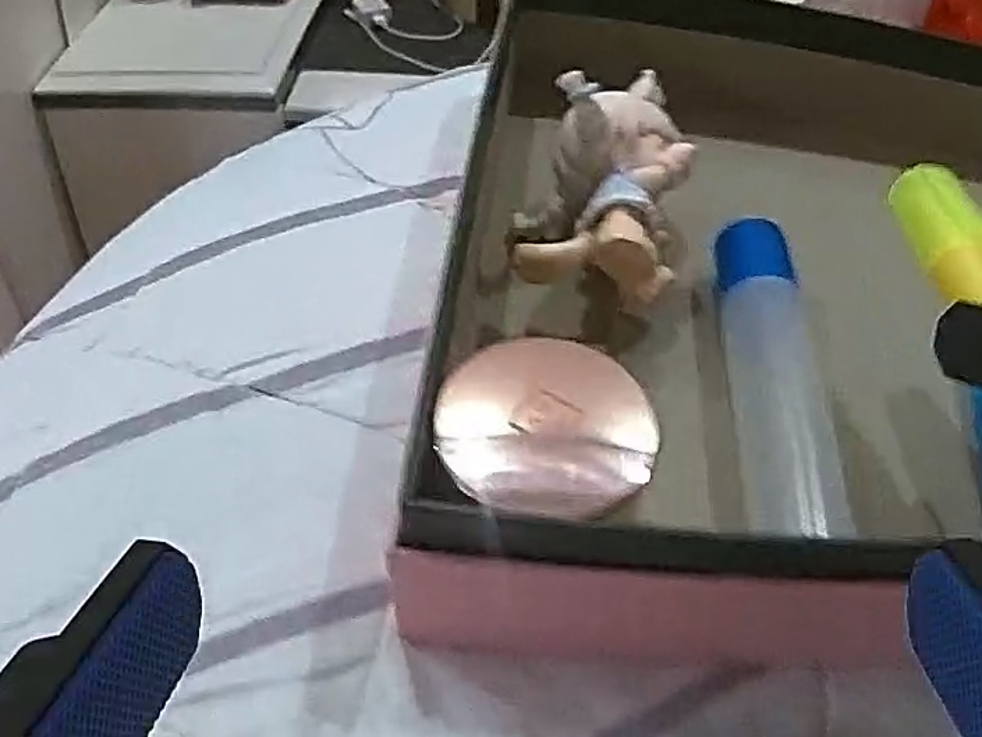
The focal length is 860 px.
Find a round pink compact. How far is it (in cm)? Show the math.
Pixel: (548, 429)
Edge pixels: (433, 414), (659, 439)
Size in the image = sqrt((659 - 433)^2 + (439 - 414)^2) = 227 px
Real size ≈ 4.5 cm
Depth = focal length * real size / size in the image = 860 * 4.5 / 227 = 17.0 cm
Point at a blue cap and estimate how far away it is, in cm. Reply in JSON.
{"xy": [755, 257], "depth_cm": 24.8}
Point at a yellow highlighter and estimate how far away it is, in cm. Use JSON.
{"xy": [963, 252], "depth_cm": 19.2}
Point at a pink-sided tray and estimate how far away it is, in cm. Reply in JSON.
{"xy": [706, 610], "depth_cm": 16.6}
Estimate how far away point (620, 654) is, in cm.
18.2
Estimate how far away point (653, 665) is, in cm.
18.5
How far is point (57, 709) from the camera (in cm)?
7.1
